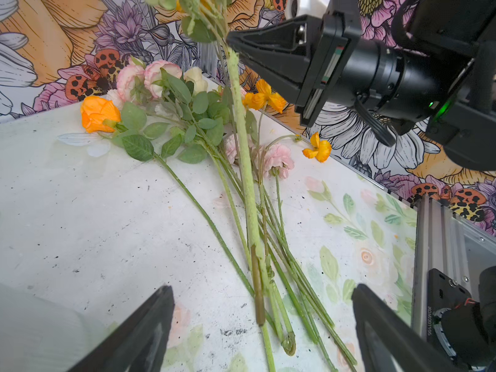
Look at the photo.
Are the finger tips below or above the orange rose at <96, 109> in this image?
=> below
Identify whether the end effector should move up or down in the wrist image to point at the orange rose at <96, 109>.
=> up
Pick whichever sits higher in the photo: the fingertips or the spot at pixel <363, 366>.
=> the fingertips
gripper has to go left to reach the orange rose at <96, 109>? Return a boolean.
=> true
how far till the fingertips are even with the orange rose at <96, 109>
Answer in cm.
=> ~31.4 cm
